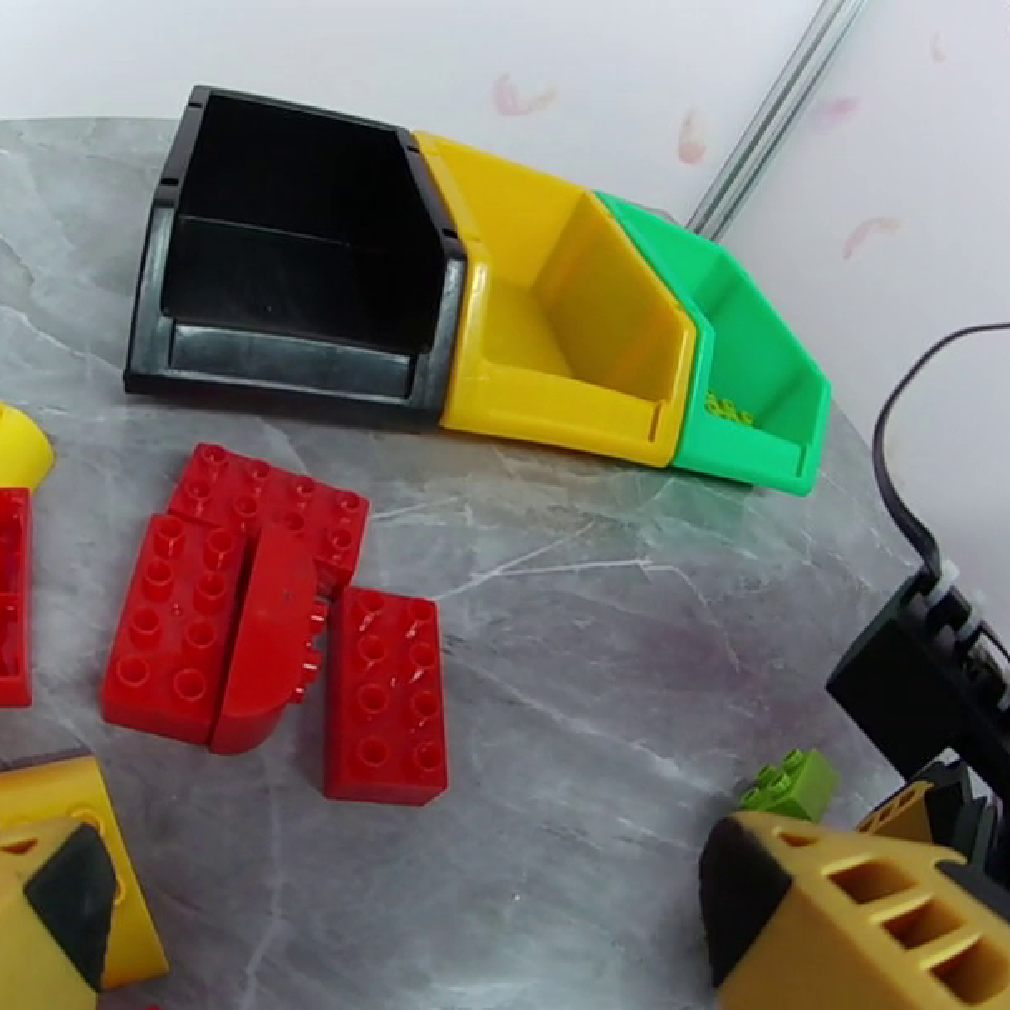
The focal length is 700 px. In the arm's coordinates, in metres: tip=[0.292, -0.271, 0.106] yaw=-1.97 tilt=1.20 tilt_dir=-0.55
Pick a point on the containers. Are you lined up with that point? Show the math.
Containers: pixel (563, 436)
Going straight down, the gripper lands at: (281, 926)
Error right in the picture ≈ 0.096 m
Error up in the picture ≈ 0.192 m
Picture right, in the arm's axes = (cos(yaw), sin(yaw)) = (cos(-1.97), sin(-1.97)) = (-0.389, -0.921)
Picture up, in the arm's axes = (-sin(yaw), cos(yaw)) = (0.921, -0.389)
Move = error right × picture right + error up × picture up = 0.096 × (-0.389, -0.921) + 0.192 × (0.921, -0.389) = (0.139, -0.163) m
New position = tip + move = (0.292, -0.271) + (0.139, -0.163) = (0.431, -0.434) m
Length of the move = √(0.139² + (-0.163)²) = 0.214 m
Lined up (within 0.02 m)? 0.214 ≥ 0.02, so no
